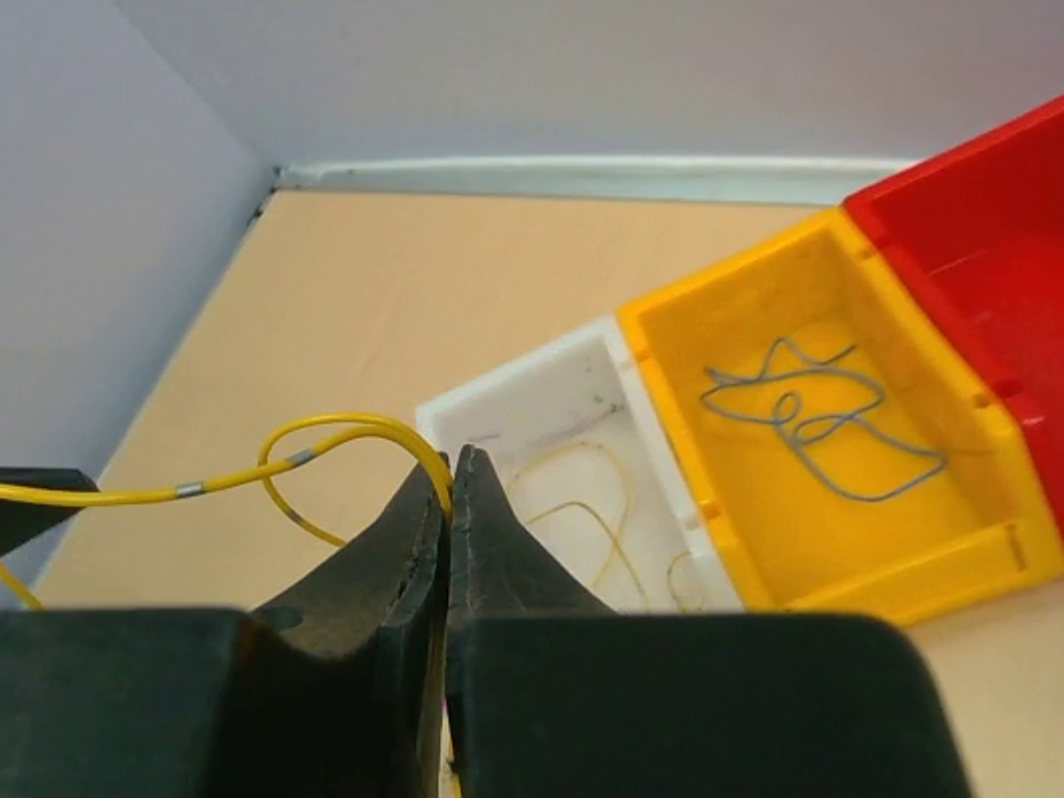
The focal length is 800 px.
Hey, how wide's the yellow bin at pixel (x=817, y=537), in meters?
roughly 0.114 m

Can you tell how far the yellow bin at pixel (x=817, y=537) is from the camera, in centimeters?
Maybe 36.5 cm.

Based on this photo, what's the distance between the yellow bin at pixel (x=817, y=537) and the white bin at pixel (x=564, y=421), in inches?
Just about 5.5 in.

